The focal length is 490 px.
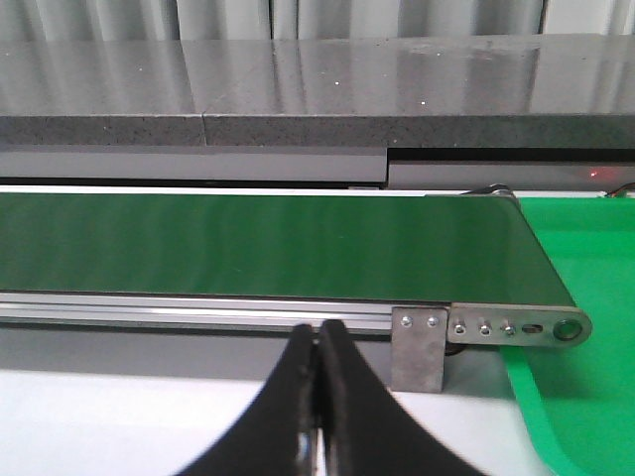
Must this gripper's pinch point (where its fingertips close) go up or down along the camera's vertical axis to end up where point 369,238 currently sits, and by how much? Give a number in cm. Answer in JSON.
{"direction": "up", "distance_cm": 2.3}

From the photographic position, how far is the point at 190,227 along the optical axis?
396 mm

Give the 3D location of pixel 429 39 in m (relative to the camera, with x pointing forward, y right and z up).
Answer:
(1.039, 0.243, 0.396)

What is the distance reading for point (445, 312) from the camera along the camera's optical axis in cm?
30.0

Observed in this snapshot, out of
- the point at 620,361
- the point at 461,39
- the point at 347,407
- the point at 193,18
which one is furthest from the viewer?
the point at 193,18

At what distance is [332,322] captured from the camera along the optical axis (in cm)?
11.2

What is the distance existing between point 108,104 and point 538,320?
22.23 inches

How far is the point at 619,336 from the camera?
0.366 meters

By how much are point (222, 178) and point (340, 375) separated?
0.570 meters

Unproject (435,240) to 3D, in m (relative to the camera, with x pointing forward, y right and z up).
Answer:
(0.366, 0.090, -0.010)

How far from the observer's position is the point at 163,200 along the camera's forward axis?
1.436 feet

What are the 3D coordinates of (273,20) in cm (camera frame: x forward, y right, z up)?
(116.0, -9.7, 48.7)

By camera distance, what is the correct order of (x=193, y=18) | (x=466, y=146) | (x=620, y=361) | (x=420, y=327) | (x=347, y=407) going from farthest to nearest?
(x=193, y=18), (x=466, y=146), (x=620, y=361), (x=420, y=327), (x=347, y=407)

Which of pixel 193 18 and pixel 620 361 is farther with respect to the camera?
pixel 193 18

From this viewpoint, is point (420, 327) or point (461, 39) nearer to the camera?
point (420, 327)

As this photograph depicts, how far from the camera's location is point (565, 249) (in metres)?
0.474

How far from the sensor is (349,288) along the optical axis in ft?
1.041

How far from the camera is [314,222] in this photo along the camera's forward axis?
1.299 feet

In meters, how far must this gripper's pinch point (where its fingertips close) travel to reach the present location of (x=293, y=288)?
0.204

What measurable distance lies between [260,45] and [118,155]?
1.654 ft

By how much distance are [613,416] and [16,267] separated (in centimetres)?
41.0

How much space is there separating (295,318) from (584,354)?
0.211 metres

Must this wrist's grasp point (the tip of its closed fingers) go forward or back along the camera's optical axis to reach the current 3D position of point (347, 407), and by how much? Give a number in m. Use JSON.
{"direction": "back", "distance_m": 0.039}

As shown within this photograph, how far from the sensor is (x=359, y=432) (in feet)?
0.230

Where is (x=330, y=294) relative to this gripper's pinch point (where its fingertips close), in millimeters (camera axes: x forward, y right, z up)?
(196, 8, -11)

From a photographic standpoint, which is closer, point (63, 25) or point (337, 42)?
point (337, 42)

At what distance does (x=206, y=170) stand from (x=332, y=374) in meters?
0.571
